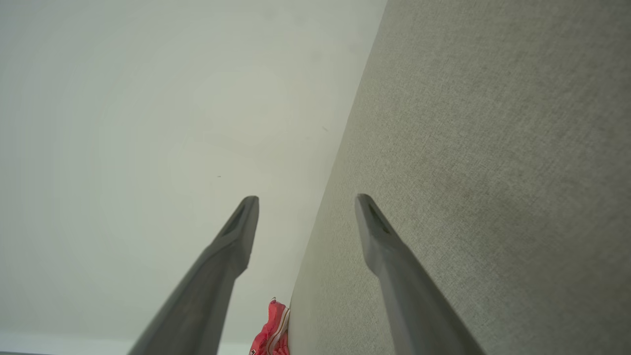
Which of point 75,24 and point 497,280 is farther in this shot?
point 75,24

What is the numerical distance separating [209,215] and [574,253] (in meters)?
0.773

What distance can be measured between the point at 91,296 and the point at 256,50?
41.06 inches

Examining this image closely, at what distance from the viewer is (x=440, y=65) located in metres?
0.187

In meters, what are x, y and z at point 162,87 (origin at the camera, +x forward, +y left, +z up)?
(0.521, 0.343, 0.242)

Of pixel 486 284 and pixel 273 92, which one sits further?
pixel 273 92

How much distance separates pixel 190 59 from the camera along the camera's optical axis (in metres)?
0.496

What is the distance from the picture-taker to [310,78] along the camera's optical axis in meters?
0.533

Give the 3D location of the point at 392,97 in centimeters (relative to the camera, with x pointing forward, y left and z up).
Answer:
(25.6, -8.0, 10.6)

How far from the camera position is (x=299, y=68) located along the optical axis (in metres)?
0.521

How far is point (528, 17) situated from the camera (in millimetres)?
124

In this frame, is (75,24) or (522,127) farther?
(75,24)

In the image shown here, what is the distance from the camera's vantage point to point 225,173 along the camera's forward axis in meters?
0.653

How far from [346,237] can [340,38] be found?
42.2 cm

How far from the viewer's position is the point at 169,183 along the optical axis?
661mm

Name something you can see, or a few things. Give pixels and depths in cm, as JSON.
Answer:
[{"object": "garment", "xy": [270, 330], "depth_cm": 65.5}]

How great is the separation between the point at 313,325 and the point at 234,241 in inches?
14.76

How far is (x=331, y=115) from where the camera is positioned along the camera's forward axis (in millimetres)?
584
